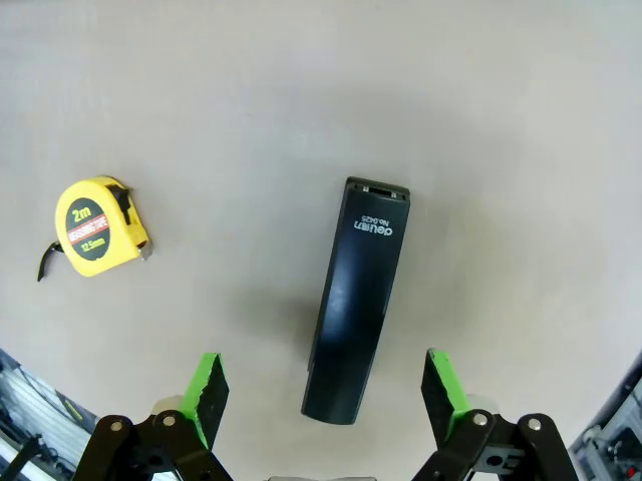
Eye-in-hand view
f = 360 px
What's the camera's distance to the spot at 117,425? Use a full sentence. Measured from the camera, the spot at 117,425 is 84 mm away.
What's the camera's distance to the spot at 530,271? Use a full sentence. Measured from the camera, the spot at 530,271 is 186 mm away.
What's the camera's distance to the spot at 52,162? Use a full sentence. Measured from the camera, the spot at 52,162 is 200 mm away.
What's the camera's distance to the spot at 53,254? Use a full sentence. Measured from the camera, the spot at 53,254 is 222 mm away.
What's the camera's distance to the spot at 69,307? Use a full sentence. Measured from the camera, the spot at 69,307 is 235 mm away.
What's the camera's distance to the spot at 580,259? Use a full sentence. Measured from the camera, the spot at 580,259 is 180 mm away.
